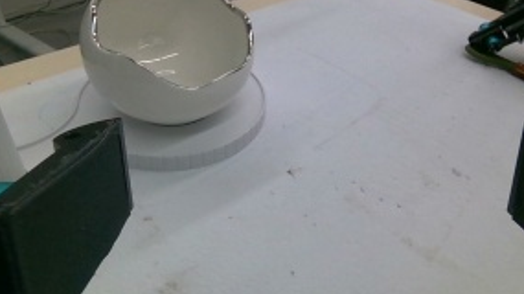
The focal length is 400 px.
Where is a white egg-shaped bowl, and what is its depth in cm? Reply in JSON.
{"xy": [164, 33], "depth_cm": 36.1}
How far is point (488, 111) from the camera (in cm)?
43.2
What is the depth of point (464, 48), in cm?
55.0
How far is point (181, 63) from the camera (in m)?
0.367
